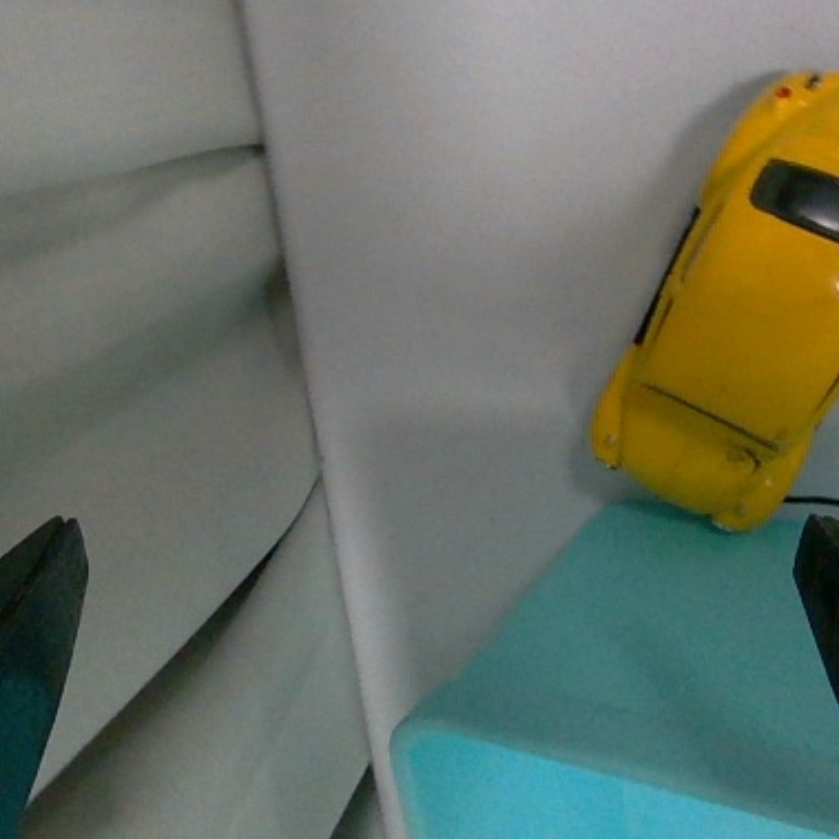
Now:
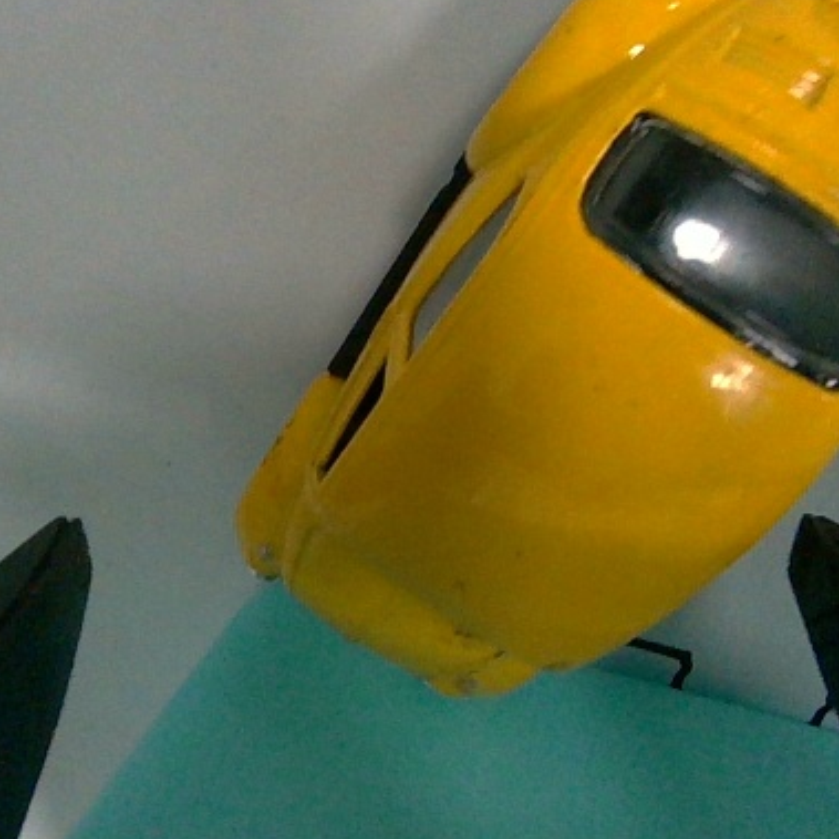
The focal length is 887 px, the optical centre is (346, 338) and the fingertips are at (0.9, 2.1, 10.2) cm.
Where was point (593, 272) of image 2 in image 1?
[760, 223]
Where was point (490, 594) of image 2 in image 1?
[736, 384]
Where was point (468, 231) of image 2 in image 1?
[701, 230]
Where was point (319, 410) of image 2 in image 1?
[634, 354]
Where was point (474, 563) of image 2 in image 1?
[727, 371]
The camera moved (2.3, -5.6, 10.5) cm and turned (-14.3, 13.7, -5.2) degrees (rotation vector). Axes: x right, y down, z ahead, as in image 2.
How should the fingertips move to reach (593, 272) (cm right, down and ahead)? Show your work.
Same point in image 1: (760, 223)
Lens distortion: small
With the camera's turn undone = (760, 223) rotated by (14.3, -13.7, 5.2) degrees = (557, 33)
Shift in y = 33 - 272 = -239 px
Pixels from centre = 33 - 338 = -305 px
Depth = (focal length × move down - pixels from centre × move ahead) / shift = (887 × (-5.6) - (-305) × 10.5) / (-239) = (-4967.2 - (-3202.5)) / (-239) = -1764.7 / (-239) = 7.4 cm
Right of the camera = (x - centre x) × depth / focal length = (593 - 346) × 7.4 / 887 = 2.1 cm
Down from the camera = (y - centre y) × depth / focal length = (272 - 338) × 7.4 / 887 = -0.6 cm
Offset = (right, down, depth) - fingertips = (2.1, -0.6, 7.4) - (0.9, 2.1, 10.2) = (1.2, -2.7, -2.8) cm
Between the fingers? no
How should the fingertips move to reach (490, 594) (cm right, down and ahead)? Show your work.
Same point in image 1: (736, 384)
Lens distortion: small
With the camera's turn undone = (736, 384) rotated by (14.3, -13.7, 5.2) degrees = (510, 188)
Shift in y = 188 - 594 = -406 px
Pixels from centre = 188 - 338 = -150 px
Depth = (focal length × move down - pixels from centre × move ahead) / shift = (887 × (-5.6) - (-150) × 10.5) / (-406) = (-4967.2 - (-1575)) / (-406) = -3392.2 / (-406) = 8.4 cm
Right of the camera = (x - centre x) × depth / focal length = (490 - 346) × 8.4 / 887 = 1.4 cm
Down from the camera = (y - centre y) × depth / focal length = (594 - 338) × 8.4 / 887 = 2.4 cm
Offset = (right, down, depth) - fingertips = (1.4, 2.4, 8.4) - (0.9, 2.1, 10.2) = (0.5, 0.3, -1.8) cm
Between the fingers? yes
